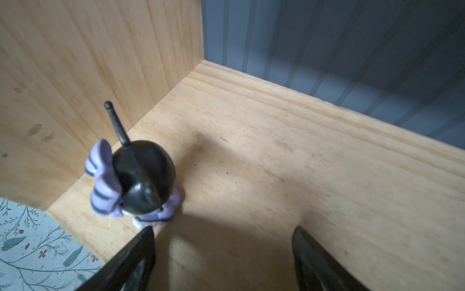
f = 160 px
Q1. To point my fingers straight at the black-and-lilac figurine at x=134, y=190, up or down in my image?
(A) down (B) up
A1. (B) up

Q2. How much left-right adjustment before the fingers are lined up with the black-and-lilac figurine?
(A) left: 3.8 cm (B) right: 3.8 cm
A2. (A) left: 3.8 cm

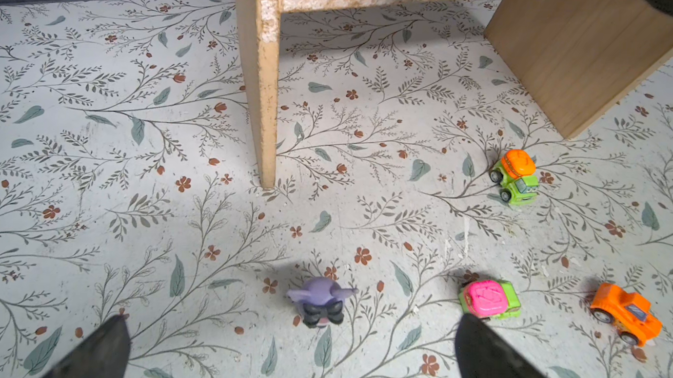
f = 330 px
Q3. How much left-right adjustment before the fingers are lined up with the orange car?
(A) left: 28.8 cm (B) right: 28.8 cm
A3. (B) right: 28.8 cm

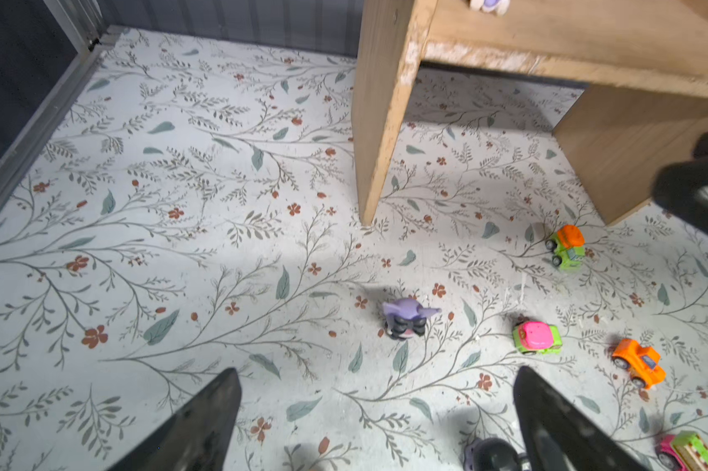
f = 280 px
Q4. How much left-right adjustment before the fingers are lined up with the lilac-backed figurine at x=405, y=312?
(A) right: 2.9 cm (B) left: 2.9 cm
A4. (A) right: 2.9 cm

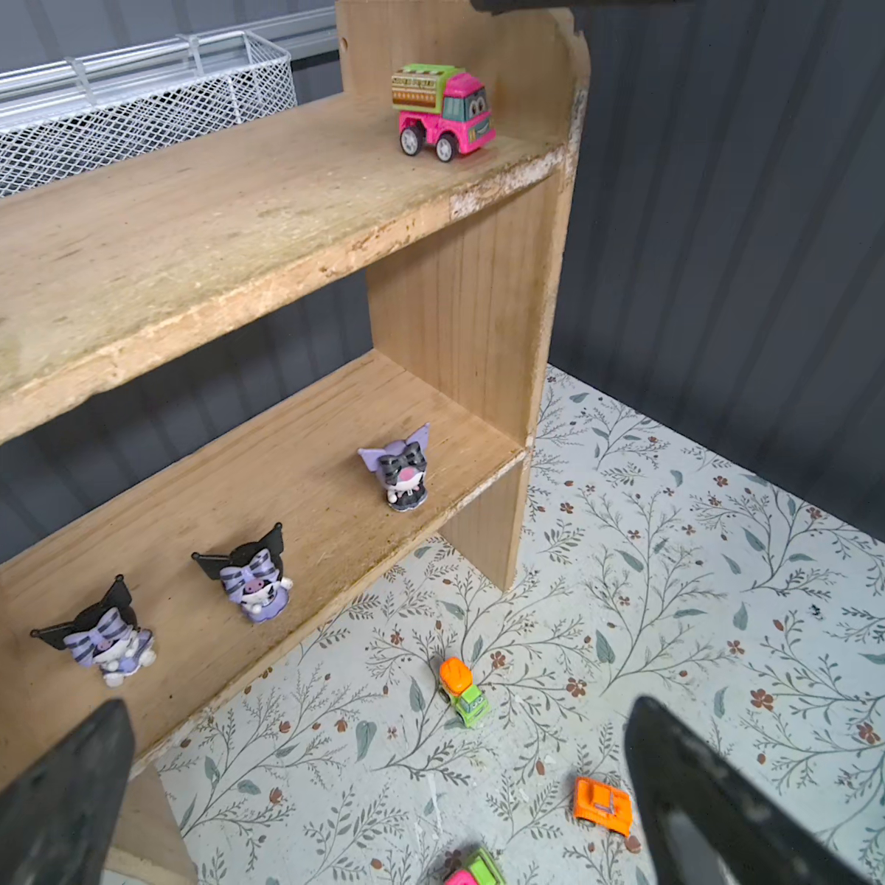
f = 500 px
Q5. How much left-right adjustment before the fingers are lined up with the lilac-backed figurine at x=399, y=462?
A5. Right: 1.8 cm.

